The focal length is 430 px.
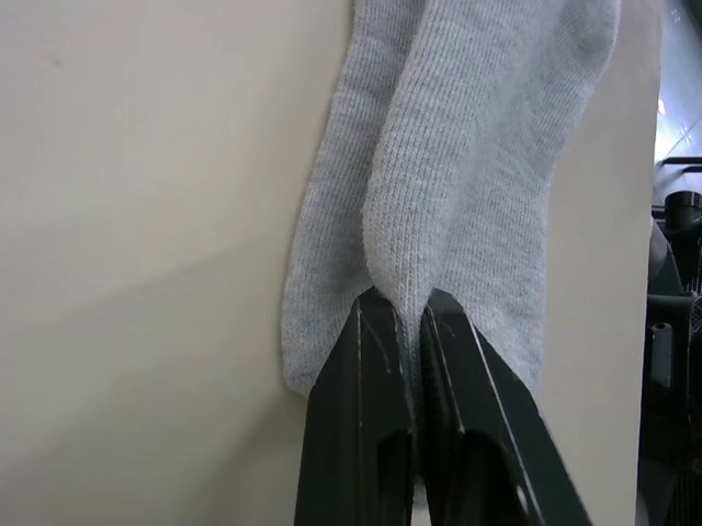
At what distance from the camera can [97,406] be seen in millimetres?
75

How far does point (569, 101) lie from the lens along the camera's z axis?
14.1 centimetres

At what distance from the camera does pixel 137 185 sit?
0.269ft

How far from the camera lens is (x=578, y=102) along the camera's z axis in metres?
0.143

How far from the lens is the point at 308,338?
0.091 metres

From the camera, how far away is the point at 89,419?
7.4 centimetres

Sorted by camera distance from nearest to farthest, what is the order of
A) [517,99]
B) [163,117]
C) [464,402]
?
1. [464,402]
2. [163,117]
3. [517,99]

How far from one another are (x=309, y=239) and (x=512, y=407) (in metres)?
0.051

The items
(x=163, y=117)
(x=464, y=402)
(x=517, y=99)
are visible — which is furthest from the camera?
(x=517, y=99)

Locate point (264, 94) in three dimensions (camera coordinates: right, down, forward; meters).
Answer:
(-0.019, -0.037, 0.096)

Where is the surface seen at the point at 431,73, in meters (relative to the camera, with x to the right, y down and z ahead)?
(0.017, -0.039, 0.089)

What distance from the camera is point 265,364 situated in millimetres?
90

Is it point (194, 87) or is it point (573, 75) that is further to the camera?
point (573, 75)

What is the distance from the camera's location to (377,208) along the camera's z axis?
3.23 inches

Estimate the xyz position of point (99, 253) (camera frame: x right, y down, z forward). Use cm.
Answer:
(-4.6, -0.1, 7.8)

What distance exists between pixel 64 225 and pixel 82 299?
1.4 centimetres

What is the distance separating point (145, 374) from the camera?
0.259 ft

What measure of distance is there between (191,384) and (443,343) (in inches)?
1.90

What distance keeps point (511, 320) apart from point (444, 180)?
4.9cm

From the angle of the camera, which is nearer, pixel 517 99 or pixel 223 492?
pixel 223 492

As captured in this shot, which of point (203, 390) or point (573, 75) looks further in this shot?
point (573, 75)

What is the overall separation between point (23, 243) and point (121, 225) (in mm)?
15

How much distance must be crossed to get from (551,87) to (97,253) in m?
0.134
